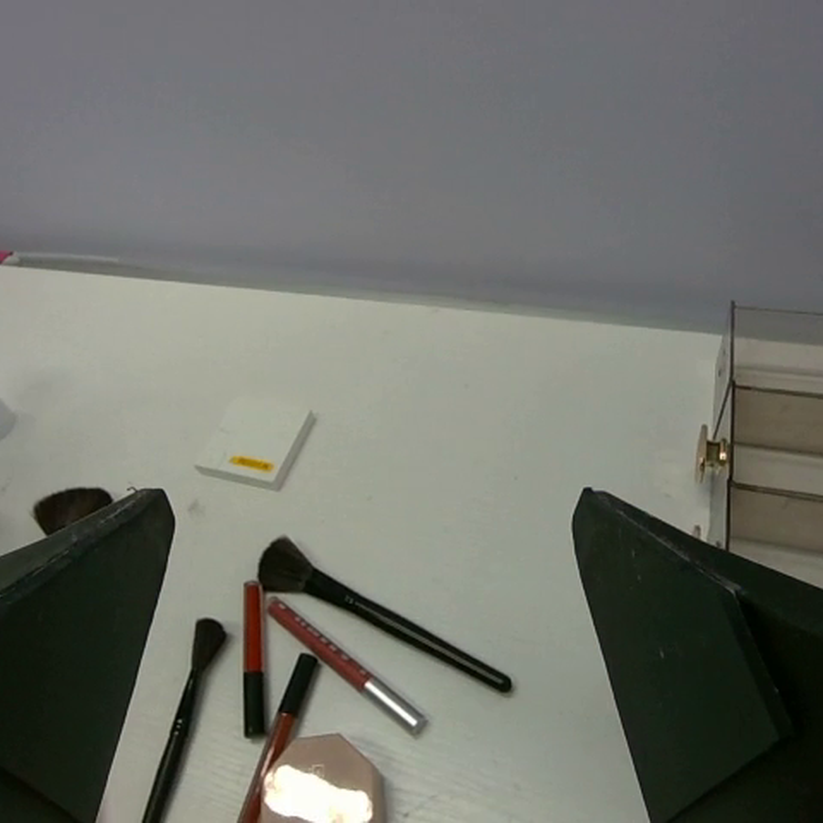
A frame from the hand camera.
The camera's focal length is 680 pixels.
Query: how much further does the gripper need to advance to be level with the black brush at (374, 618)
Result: 10.3 cm ahead.
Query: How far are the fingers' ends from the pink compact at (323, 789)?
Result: 28.3 cm from the fingertips.
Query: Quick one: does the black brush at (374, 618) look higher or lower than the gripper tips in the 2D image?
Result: The black brush at (374, 618) is lower in the 2D image.
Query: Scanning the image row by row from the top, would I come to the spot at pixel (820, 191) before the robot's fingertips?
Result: Yes.
